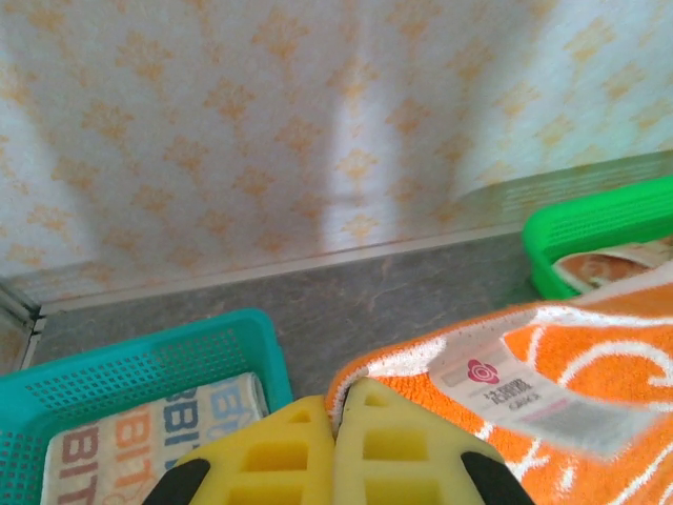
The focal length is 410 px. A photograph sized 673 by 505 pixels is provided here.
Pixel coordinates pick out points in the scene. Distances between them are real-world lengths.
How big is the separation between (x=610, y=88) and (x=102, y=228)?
0.719 m

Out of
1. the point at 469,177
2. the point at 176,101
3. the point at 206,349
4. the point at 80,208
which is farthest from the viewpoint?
the point at 469,177

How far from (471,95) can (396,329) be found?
325 mm

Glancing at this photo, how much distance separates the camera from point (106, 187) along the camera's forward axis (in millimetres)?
538

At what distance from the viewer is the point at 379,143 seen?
55.0cm

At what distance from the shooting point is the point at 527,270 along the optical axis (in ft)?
2.062

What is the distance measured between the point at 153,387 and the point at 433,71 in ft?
1.725

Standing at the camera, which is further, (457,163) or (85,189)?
(457,163)

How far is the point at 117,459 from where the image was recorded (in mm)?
486

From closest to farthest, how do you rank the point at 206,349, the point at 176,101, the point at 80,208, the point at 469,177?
the point at 176,101 < the point at 206,349 < the point at 80,208 < the point at 469,177

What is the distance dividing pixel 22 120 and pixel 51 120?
0.094 feet

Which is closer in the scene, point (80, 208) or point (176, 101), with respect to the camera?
point (176, 101)

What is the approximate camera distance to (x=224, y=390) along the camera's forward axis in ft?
1.714

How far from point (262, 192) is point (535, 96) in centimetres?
38.4

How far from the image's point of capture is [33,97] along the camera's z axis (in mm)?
436

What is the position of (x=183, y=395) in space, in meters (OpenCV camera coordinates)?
(-0.190, 0.182, 0.528)

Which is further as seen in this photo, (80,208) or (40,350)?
(40,350)

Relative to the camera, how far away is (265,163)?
1.793ft

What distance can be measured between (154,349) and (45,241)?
10.18 inches

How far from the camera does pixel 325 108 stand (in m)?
0.500

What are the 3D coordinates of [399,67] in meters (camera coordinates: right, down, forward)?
(0.078, -0.214, 0.474)

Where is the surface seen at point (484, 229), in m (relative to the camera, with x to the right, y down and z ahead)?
(0.260, -0.040, 0.702)

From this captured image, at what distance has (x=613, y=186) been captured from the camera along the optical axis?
687mm
